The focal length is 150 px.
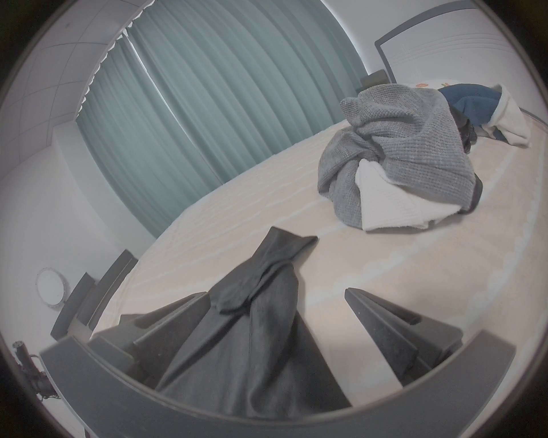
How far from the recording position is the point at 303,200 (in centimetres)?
27.0

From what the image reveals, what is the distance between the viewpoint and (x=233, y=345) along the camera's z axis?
105mm

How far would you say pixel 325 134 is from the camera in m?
0.72

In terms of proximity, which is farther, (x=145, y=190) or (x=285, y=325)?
(x=145, y=190)

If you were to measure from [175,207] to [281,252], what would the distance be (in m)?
1.96

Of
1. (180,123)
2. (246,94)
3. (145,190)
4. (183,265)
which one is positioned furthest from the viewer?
(145,190)

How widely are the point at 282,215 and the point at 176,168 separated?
160.9 cm

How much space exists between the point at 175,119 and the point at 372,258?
1.72 meters

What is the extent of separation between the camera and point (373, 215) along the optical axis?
13.0 centimetres

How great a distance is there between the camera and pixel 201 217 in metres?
0.62

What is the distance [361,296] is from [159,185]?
2.07 m

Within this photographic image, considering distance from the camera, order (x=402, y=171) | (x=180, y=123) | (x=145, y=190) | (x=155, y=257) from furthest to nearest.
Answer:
(x=145, y=190) > (x=180, y=123) > (x=155, y=257) > (x=402, y=171)

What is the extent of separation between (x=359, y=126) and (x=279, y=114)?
1.16 metres

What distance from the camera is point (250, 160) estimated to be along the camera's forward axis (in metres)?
1.28

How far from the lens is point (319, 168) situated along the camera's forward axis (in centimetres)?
24.2

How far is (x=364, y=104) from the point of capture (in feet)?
0.45

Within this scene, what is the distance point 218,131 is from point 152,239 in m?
1.99

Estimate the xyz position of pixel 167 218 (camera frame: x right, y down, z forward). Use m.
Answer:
(-1.477, -0.011, 1.783)

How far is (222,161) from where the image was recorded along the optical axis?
1.31 meters

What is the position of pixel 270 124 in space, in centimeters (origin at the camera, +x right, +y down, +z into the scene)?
(-2.9, -79.0, 110.7)

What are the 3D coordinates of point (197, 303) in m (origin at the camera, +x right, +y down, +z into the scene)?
(-0.044, 0.049, 0.073)

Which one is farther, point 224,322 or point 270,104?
point 270,104
